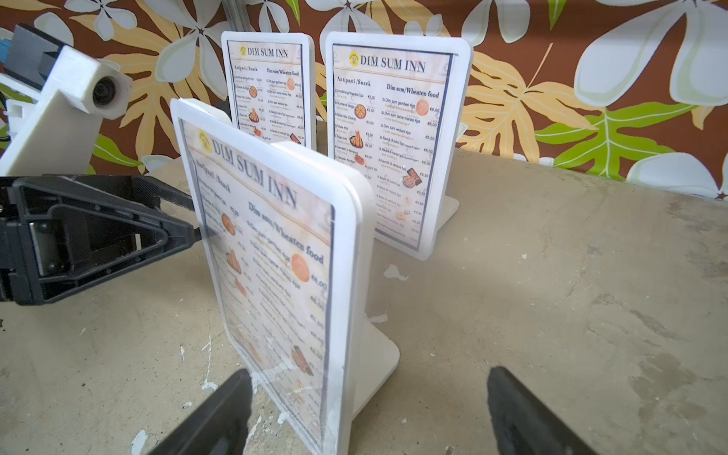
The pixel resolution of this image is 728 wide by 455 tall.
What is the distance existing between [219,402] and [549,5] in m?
0.563

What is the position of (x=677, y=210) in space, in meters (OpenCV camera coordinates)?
(0.440, -0.022, 0.372)

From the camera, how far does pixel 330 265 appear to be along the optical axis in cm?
11.1

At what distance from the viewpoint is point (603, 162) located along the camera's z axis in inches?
18.13

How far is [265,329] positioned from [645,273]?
0.410 m

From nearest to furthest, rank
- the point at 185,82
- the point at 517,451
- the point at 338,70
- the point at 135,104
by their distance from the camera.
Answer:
the point at 517,451 → the point at 338,70 → the point at 135,104 → the point at 185,82

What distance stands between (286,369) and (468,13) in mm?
546

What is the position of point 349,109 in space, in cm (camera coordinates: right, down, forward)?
(-1.7, -13.0, 32.1)

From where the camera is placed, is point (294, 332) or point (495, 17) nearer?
point (294, 332)

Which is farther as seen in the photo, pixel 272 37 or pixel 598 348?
pixel 272 37

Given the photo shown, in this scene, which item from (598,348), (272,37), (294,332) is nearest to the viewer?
(294,332)

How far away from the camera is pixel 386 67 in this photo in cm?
27.6

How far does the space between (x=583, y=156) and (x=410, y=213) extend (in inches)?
14.87

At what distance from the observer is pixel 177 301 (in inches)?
12.99

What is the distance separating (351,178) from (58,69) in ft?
0.672

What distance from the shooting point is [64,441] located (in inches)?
9.25

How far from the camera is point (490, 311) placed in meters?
0.286

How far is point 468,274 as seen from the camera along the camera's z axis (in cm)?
32.2

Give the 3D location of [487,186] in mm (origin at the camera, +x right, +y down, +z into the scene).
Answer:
(203, -63, 444)

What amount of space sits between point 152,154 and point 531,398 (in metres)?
0.784

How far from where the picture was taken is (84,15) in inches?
18.80

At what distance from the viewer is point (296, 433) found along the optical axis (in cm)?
22.3
